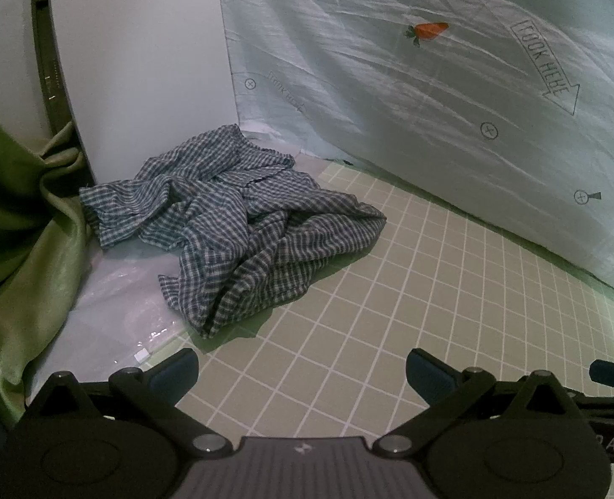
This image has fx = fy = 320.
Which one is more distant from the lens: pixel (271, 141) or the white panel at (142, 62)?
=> pixel (271, 141)
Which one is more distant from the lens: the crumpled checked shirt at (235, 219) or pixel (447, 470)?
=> crumpled checked shirt at (235, 219)
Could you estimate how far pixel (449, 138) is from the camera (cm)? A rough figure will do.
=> 45
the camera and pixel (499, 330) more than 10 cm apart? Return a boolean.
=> true
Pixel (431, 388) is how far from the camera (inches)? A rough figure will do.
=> 4
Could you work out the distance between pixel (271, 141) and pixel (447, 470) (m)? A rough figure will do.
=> 0.71
